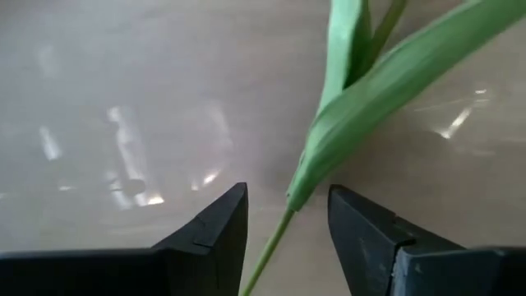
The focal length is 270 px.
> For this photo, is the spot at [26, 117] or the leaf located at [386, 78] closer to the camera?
leaf located at [386, 78]
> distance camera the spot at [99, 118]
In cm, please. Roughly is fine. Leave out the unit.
15
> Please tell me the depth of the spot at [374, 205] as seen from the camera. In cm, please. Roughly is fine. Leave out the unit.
8
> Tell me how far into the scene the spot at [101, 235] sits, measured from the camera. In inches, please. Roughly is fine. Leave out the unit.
7
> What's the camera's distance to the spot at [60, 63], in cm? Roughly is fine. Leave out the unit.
15
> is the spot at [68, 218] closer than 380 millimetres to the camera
Yes
